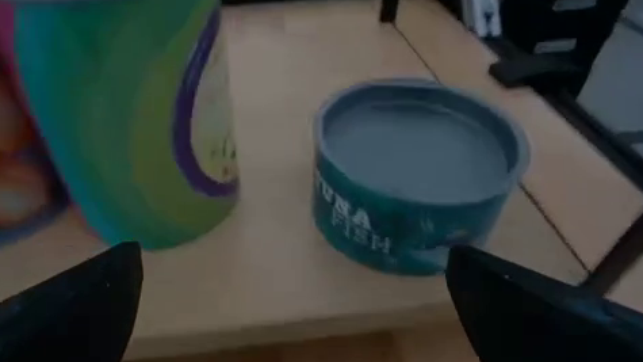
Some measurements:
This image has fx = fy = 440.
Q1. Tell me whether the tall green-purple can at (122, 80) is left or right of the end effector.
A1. left

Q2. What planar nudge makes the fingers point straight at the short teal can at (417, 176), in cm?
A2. 3.6 to the right, then 1.5 up

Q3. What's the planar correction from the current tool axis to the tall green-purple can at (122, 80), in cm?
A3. 4.5 to the left, then 4.4 up

